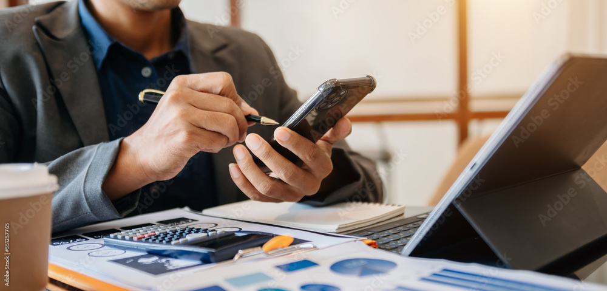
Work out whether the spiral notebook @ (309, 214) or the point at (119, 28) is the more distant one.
the point at (119, 28)
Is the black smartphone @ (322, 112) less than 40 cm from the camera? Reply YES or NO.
NO
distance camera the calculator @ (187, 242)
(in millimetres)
539 mm
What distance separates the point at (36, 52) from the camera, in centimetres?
83.5 cm
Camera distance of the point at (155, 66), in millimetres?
943 mm
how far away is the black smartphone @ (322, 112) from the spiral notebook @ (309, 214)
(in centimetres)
11.5 cm
